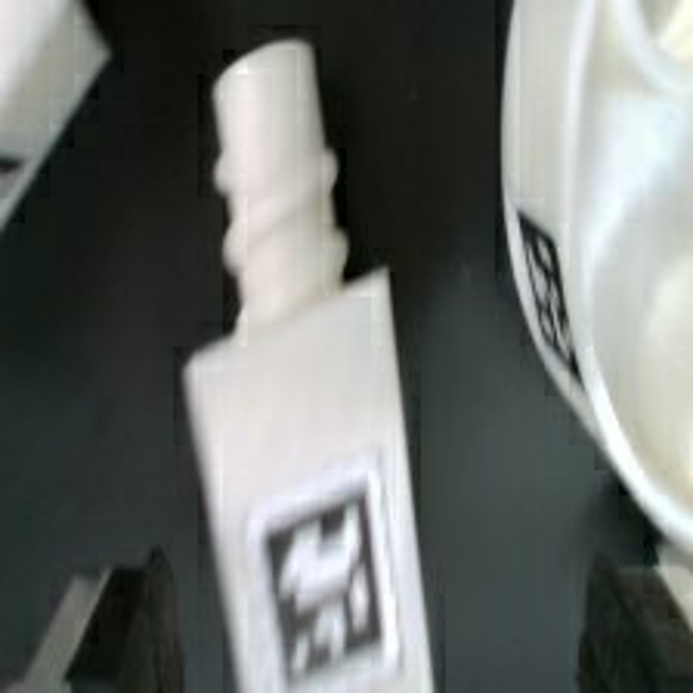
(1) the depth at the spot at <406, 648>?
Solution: Approximately 9.6 centimetres
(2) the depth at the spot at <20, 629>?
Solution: Approximately 12.6 centimetres
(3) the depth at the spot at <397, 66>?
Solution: Approximately 11.4 centimetres
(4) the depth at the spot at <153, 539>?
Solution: Approximately 12.6 centimetres
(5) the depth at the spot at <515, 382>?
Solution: Approximately 12.8 centimetres
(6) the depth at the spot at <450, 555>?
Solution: Approximately 13.5 centimetres
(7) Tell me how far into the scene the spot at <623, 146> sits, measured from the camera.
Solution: Approximately 11.4 centimetres
